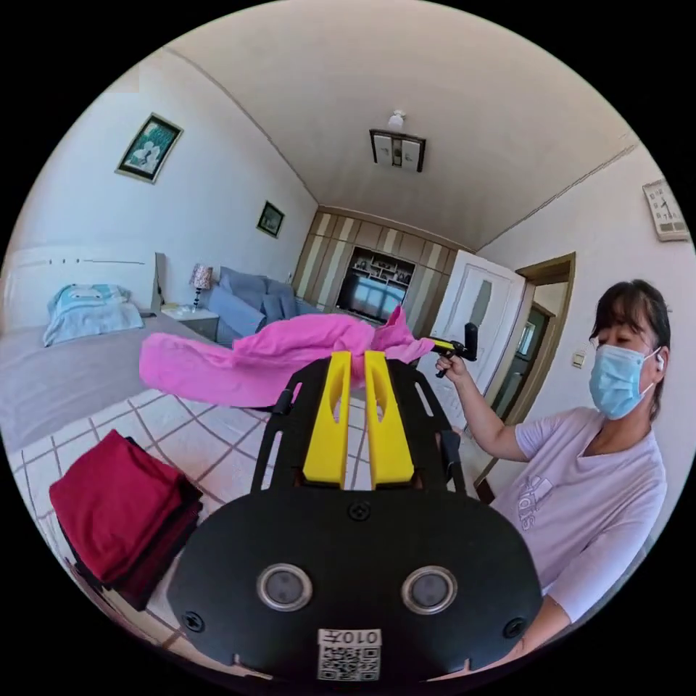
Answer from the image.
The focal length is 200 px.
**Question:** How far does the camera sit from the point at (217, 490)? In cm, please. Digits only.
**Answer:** 36.5

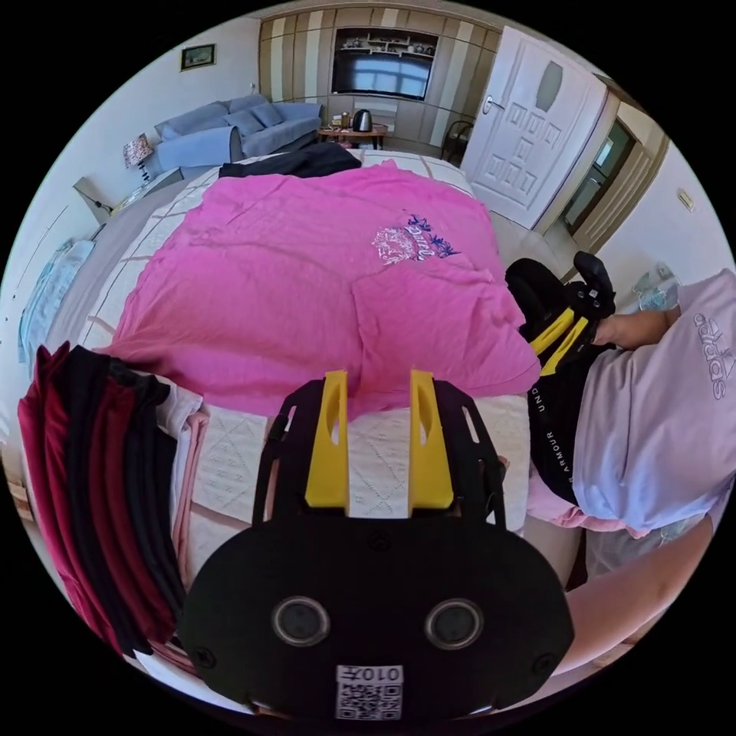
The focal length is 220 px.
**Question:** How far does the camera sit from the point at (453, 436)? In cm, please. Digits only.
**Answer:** 8.1

